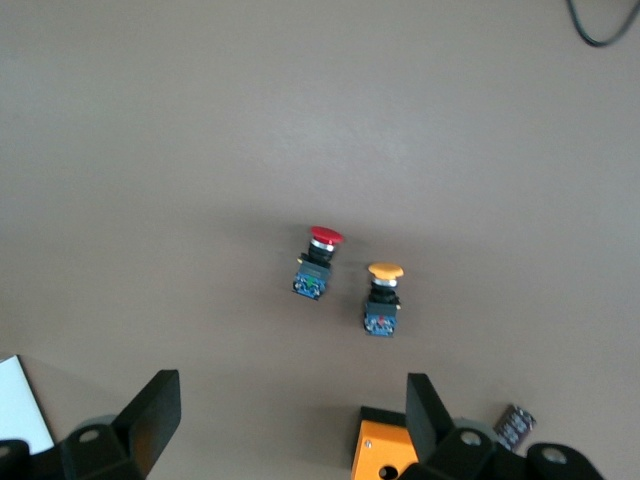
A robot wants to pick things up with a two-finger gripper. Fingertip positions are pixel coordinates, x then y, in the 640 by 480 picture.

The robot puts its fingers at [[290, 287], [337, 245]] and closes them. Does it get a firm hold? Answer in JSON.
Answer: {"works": false, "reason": "finger_hits_object"}

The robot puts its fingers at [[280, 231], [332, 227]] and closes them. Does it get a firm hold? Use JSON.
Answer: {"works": false, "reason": "slips"}

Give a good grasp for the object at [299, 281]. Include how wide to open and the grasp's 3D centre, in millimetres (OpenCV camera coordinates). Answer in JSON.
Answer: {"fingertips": [[291, 253], [339, 268]], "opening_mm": 59, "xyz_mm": [-8, 23, 453]}

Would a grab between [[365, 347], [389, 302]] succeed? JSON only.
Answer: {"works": false, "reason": "finger_hits_object"}

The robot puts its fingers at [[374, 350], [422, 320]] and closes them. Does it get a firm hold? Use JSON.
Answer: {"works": false, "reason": "slips"}

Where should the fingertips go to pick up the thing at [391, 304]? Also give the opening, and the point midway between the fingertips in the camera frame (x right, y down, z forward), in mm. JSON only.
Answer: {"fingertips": [[357, 296], [407, 301]], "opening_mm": 59, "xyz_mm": [71, 67, 456]}

